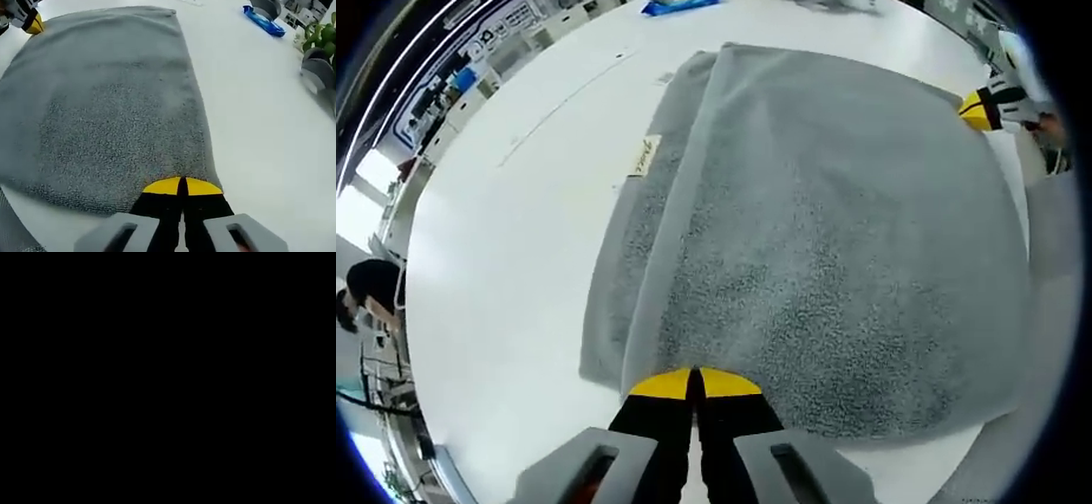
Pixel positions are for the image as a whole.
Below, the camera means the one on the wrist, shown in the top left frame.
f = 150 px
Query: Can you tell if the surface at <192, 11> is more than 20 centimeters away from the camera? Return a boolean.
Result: True
